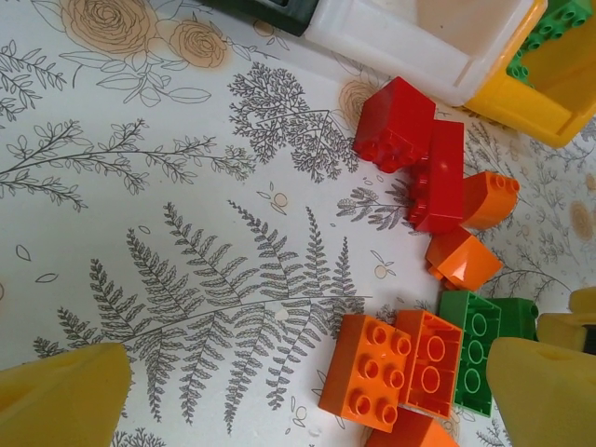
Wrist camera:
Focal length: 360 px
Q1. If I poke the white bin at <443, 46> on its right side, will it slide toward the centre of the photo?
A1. Yes

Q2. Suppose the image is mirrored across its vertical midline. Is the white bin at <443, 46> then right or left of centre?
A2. Left

